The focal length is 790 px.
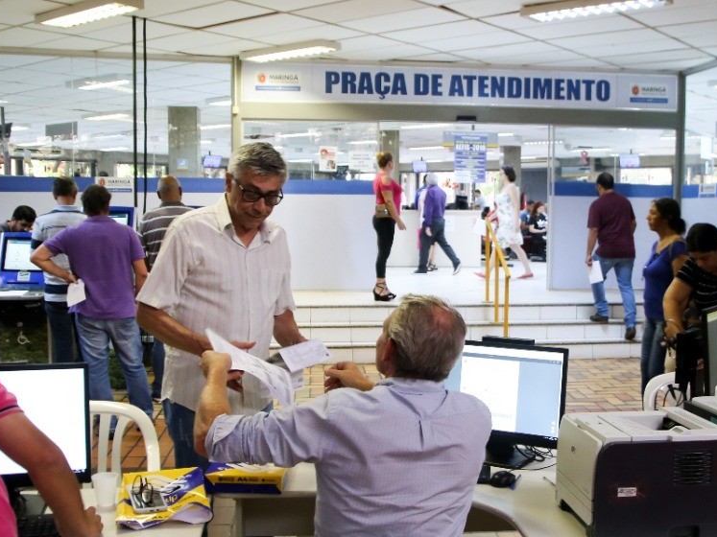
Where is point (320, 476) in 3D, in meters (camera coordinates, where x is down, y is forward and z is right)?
(0.47, 1.80, -0.09)

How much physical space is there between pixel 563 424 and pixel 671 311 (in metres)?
2.08

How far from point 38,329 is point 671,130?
702 cm

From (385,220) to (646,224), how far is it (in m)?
3.36

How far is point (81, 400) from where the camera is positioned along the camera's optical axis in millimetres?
2215

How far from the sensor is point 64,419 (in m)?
2.21

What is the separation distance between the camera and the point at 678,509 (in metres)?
1.94

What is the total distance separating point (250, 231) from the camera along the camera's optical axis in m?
2.56

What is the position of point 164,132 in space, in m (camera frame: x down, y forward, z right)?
(-1.52, 9.01, -2.15)

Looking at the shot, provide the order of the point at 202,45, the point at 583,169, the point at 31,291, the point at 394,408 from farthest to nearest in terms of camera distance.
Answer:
the point at 583,169, the point at 202,45, the point at 31,291, the point at 394,408

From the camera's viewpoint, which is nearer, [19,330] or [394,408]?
[394,408]

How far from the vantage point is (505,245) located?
10691 millimetres

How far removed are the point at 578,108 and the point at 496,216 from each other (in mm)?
2243

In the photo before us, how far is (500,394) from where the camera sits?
2.54 metres

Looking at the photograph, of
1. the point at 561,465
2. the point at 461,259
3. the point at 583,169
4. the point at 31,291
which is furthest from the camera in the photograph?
the point at 461,259

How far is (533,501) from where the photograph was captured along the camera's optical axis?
2.31 metres

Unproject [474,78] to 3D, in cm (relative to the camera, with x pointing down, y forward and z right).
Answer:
(-211, 865, 129)

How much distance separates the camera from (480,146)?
988cm

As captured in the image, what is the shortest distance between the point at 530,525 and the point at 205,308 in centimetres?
116

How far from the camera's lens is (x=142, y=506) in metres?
2.09

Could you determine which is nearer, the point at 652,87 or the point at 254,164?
the point at 254,164

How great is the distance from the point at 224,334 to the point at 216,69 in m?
6.66

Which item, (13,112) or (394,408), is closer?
(394,408)
